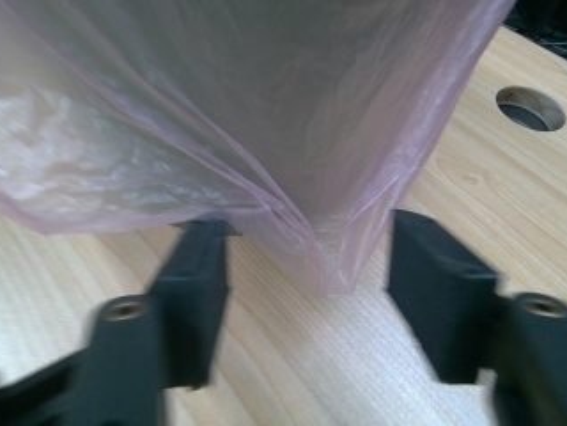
The photo places the tabletop at (530, 107) at a depth of 30.5 centimeters.
For the spot at (0, 297) versus the spot at (523, 187), the deeper object is the spot at (523, 187).
When the spot at (321, 345) and the spot at (458, 126) are compared by camera distance, the farther is the spot at (458, 126).
Relative to the camera, the spot at (546, 94) sits at a depth of 29.3 centimeters.
